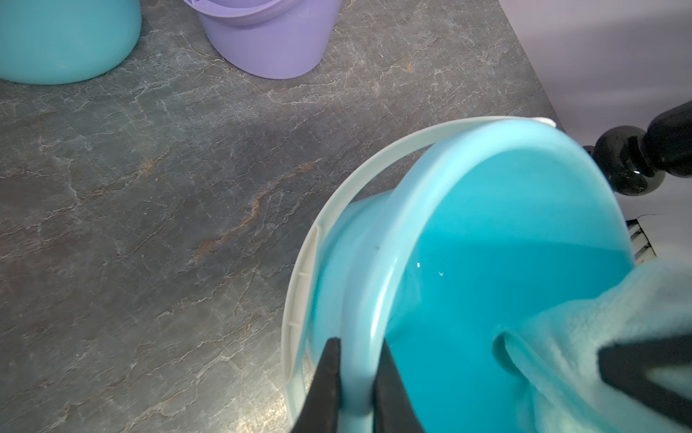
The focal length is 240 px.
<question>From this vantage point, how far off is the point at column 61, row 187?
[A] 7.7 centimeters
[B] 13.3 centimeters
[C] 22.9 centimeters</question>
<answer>[C]</answer>
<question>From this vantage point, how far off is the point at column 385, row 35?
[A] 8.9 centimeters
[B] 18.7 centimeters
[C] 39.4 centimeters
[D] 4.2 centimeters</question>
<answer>[C]</answer>
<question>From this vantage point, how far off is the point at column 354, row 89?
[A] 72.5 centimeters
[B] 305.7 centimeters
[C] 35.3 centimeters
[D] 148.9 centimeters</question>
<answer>[C]</answer>
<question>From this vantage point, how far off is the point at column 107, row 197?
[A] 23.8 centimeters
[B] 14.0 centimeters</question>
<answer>[A]</answer>
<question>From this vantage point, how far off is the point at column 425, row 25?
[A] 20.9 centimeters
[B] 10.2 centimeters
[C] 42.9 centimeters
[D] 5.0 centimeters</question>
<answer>[C]</answer>
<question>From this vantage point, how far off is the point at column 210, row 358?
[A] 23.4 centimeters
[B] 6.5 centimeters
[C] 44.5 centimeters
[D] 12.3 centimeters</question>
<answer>[A]</answer>
